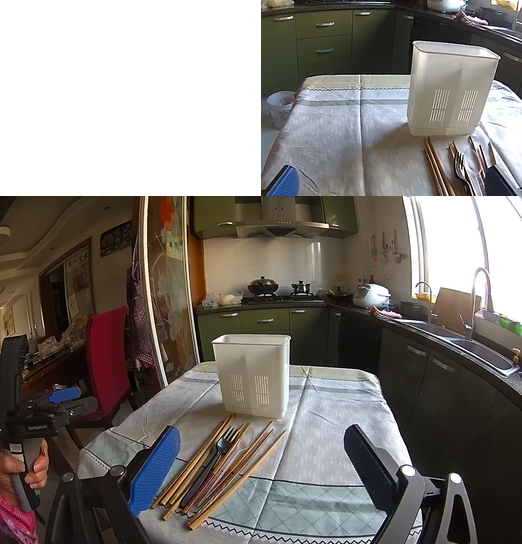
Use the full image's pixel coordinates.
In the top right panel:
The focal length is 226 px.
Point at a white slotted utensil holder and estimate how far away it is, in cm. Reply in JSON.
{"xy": [451, 91], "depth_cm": 35.9}
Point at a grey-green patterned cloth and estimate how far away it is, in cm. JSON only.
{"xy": [356, 158], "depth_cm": 34.1}
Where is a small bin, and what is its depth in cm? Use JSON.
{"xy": [279, 107], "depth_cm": 140.0}
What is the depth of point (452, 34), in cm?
136.0
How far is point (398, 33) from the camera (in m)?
1.923
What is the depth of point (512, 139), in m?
0.412
